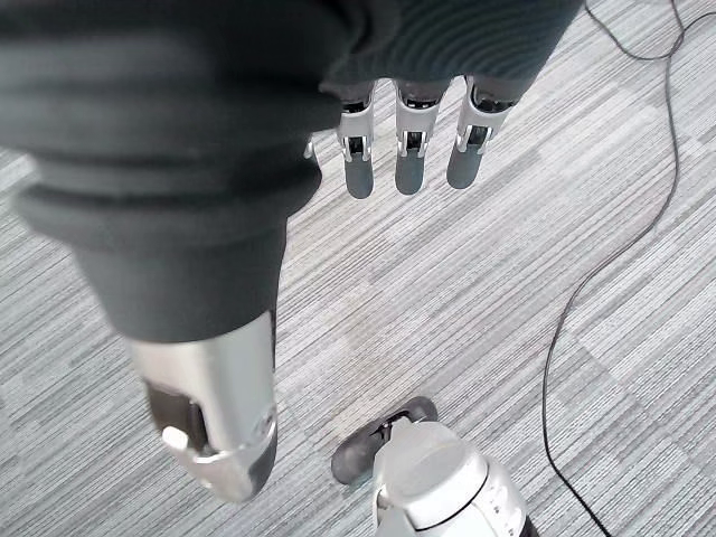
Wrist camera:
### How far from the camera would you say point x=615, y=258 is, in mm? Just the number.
588

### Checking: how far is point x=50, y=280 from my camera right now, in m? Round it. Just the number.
0.66

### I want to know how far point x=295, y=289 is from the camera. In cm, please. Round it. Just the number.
63

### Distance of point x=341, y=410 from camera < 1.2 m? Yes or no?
yes

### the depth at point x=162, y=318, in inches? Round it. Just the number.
3

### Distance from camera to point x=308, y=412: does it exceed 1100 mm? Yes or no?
no

